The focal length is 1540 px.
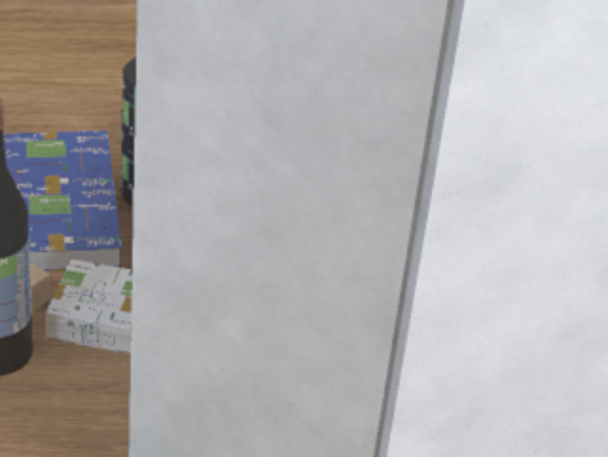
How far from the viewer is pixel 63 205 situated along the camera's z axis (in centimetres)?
132.4

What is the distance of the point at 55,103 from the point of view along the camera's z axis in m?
1.494

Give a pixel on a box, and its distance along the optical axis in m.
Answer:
[91,308], 1.211 m

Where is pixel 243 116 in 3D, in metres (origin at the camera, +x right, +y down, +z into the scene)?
(-0.034, -0.062, 0.861)

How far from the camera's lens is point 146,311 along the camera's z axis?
0.975 metres

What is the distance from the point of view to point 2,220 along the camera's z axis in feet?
3.597

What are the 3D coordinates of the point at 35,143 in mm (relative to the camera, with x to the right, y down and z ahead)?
(-246, -79, 1397)

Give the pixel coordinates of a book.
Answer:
[67,196]

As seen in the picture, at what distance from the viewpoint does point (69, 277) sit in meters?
1.239

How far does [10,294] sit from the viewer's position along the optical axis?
1.136 meters

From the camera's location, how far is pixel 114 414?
3.793ft

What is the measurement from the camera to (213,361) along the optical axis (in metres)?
0.975
